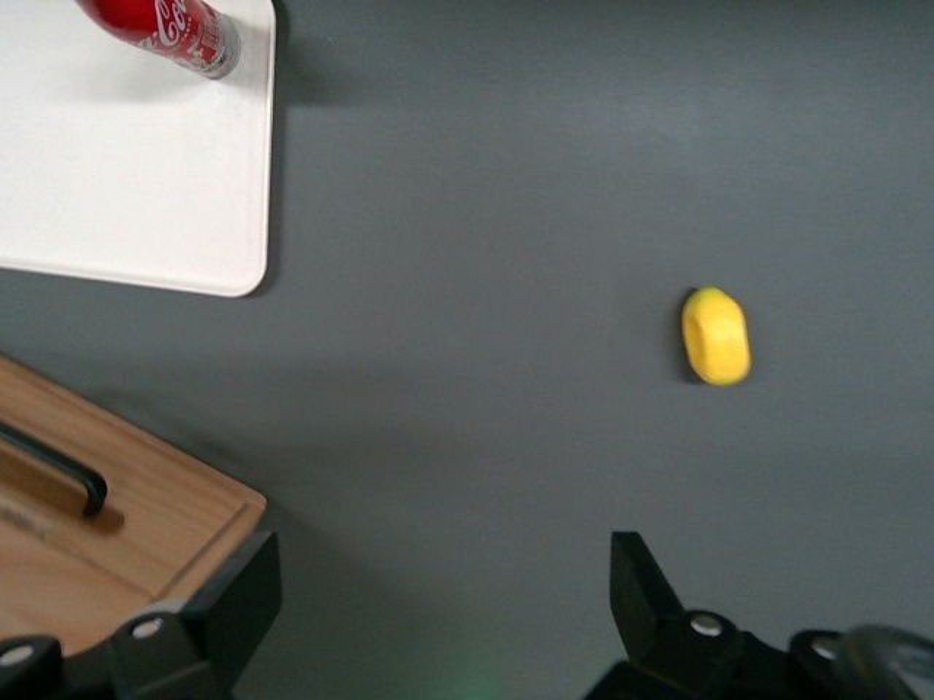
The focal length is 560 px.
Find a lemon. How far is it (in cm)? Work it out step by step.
Location: (717, 334)
Endpoints: (707, 286), (723, 385)
Size in the image = √((723 - 707)² + (385 - 286)²) = 100 px
True size ≈ 8.4 cm
Distance from the camera = focal length · true size / size in the image = 560 · 8.4 / 100 = 47.0 cm
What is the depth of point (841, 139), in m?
0.463
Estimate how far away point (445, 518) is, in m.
0.550
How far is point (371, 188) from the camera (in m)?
0.483
